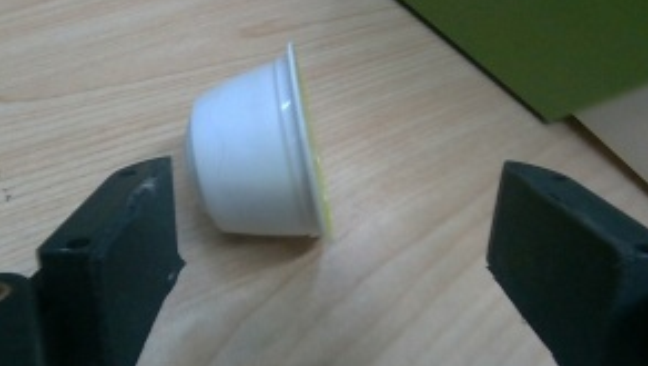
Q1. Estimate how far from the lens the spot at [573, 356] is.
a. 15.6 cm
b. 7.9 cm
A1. b

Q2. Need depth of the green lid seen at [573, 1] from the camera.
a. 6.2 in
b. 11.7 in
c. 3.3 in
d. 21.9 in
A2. a

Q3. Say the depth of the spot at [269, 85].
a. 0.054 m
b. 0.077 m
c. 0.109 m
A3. c

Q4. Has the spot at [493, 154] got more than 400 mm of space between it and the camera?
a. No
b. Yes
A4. a

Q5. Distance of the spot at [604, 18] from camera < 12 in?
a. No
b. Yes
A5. b

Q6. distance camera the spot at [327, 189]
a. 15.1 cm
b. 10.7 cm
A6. a

